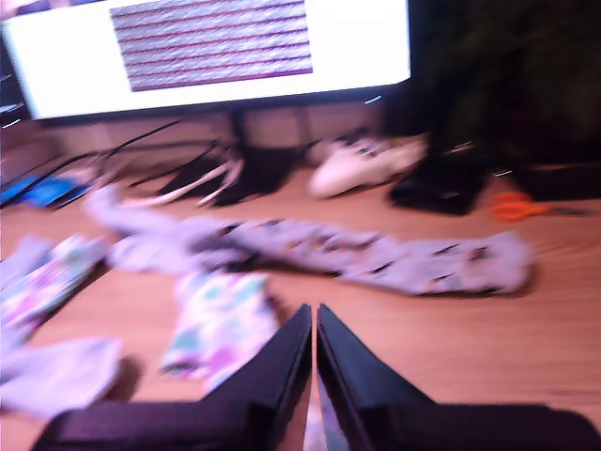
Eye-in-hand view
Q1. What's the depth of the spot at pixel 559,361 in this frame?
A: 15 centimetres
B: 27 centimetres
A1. B

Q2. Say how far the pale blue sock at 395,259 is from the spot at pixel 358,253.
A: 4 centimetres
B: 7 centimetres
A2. A

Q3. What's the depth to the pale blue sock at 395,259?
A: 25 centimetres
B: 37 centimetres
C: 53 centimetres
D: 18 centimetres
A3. B

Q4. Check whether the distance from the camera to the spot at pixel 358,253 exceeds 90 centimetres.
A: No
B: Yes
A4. A

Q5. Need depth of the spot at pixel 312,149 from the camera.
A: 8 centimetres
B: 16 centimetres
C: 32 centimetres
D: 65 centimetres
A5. D

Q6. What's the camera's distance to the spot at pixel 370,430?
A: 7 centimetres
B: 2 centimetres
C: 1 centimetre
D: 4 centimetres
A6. A

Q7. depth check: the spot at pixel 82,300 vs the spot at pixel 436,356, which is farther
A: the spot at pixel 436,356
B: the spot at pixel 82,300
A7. B

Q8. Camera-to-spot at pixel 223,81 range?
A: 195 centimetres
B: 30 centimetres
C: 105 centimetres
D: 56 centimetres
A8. D

